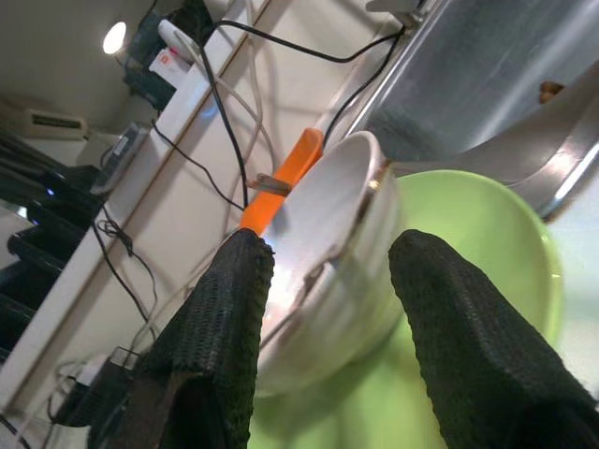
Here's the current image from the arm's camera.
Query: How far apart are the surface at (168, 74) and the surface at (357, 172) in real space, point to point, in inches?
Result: around 19.8 in
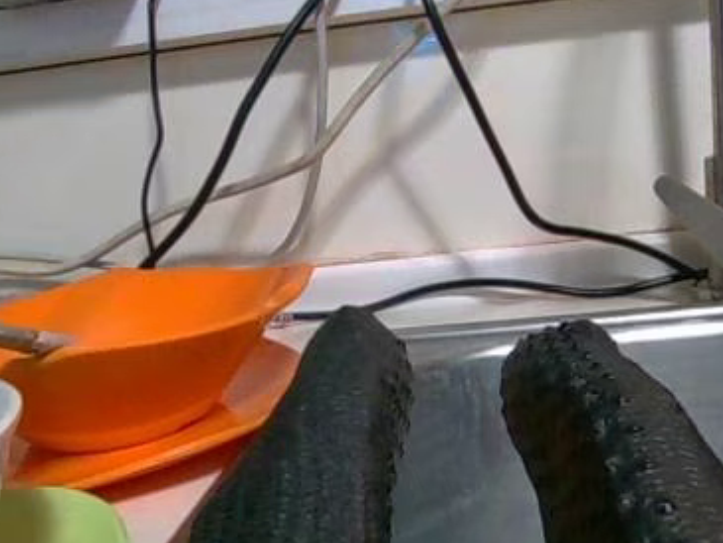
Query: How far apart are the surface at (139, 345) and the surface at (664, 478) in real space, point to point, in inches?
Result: around 10.5 in
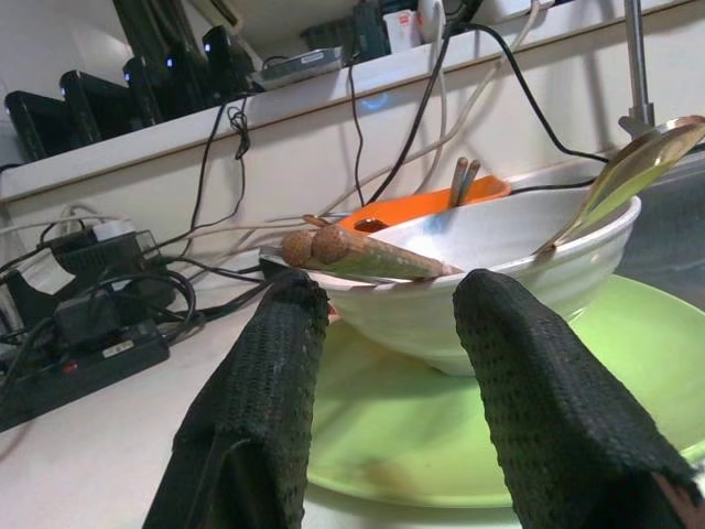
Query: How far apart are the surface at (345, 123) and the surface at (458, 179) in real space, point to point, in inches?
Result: around 14.3 in
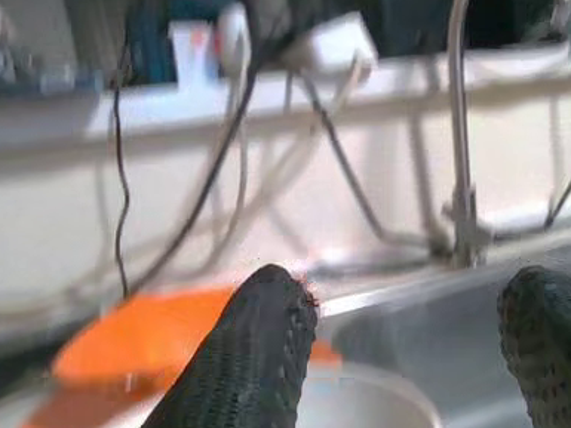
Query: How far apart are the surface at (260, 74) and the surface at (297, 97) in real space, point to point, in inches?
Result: around 1.7 in
